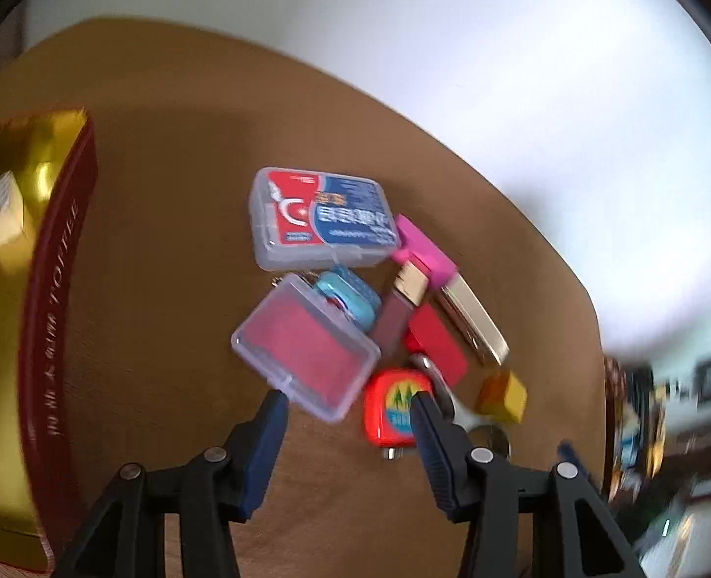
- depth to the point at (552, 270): 478mm
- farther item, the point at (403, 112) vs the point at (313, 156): the point at (403, 112)
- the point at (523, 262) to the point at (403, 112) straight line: 282mm
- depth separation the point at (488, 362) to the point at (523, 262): 142mm
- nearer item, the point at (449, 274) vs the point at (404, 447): the point at (404, 447)
